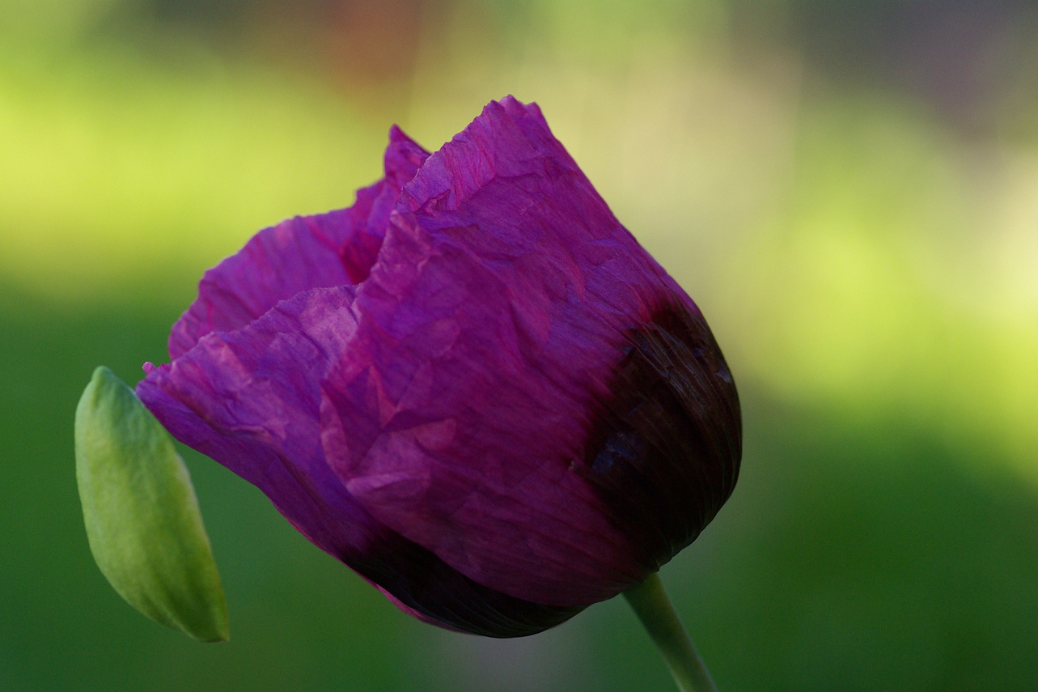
depth gap the spot at pixel (362, 230) vs the spot at pixel (599, 394)	3 centimetres.
nearer of the spot at pixel (291, 240) and the purple flower head	The purple flower head.
dist the purple flower head at pixel (461, 384) to the pale green bud husk at pixel (143, 513)	3 centimetres.
the pale green bud husk camera distance	17 centimetres.
the spot at pixel (415, 447) depth value	17 centimetres.
range the spot at pixel (599, 394) to the spot at pixel (291, 240)	5 centimetres.
